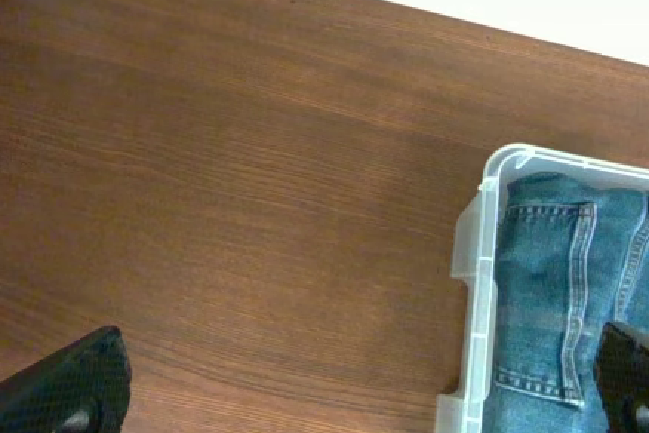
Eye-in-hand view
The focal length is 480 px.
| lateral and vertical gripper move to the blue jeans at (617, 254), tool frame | right by 18.6 cm and down by 13.2 cm |
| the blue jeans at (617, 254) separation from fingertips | 32.0 cm |
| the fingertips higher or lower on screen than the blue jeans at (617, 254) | lower |
